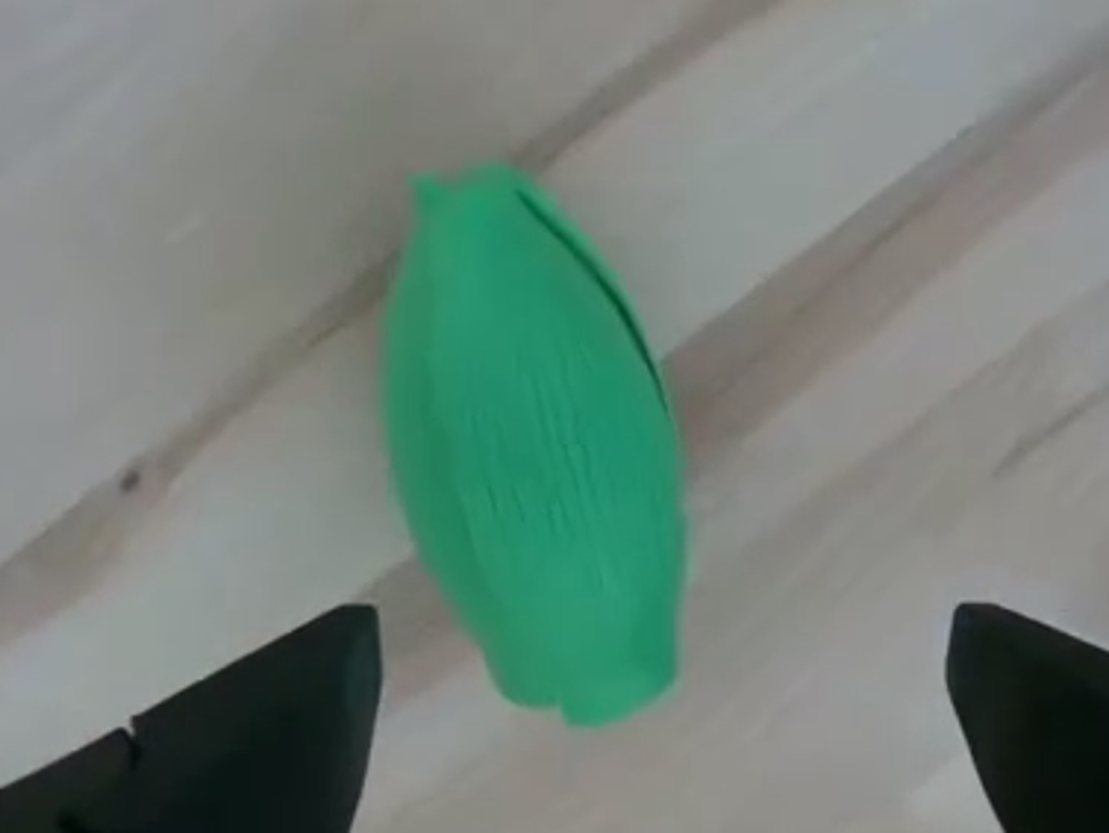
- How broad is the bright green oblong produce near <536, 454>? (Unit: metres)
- 0.045 m.
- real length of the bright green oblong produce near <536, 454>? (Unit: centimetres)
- 8.8 cm.
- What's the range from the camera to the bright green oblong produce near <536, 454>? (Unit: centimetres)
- 13.8 cm.
